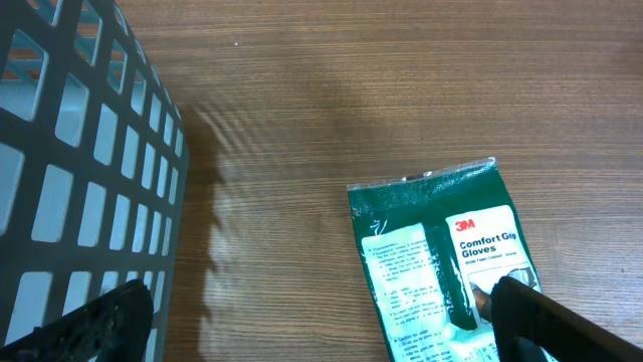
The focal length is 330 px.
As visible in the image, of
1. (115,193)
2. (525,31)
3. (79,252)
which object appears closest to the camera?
(79,252)

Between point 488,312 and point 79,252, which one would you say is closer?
point 488,312

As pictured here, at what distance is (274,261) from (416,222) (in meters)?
0.120

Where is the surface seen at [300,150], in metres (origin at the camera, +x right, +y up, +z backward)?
(-0.020, 0.029, -0.297)

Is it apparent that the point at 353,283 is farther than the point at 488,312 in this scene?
Yes

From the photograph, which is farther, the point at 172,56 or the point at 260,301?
the point at 172,56

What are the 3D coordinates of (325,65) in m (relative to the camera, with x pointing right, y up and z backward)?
(0.002, 0.114, -0.321)

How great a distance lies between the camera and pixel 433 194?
273mm

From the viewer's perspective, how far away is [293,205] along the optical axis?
283mm

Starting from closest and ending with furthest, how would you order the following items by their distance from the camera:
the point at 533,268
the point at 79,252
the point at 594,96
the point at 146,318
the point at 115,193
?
the point at 146,318
the point at 79,252
the point at 115,193
the point at 533,268
the point at 594,96

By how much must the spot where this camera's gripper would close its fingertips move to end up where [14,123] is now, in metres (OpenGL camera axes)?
(-0.097, 0.052, -0.008)

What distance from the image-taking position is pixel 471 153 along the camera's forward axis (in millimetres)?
295

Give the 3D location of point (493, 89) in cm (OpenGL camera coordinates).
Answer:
(16.4, 8.9, -31.3)

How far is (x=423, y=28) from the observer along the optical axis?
0.332 meters

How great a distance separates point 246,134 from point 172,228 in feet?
0.345

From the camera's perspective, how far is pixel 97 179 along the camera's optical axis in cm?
14.5

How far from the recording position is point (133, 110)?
0.567 ft

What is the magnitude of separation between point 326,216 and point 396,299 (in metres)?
0.086

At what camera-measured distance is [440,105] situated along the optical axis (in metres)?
0.309

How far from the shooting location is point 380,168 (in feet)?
0.957

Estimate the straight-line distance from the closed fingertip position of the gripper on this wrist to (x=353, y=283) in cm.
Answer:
17.9

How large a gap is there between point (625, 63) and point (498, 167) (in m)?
0.178

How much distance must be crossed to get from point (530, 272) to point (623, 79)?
0.223m

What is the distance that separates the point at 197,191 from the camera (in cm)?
28.7

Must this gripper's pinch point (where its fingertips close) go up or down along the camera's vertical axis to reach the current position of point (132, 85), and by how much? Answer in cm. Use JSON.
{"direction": "up", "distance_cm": 8.5}

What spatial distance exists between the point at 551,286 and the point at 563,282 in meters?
0.011

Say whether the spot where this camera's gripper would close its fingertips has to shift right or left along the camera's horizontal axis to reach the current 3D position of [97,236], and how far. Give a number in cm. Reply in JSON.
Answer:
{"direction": "left", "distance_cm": 10.2}
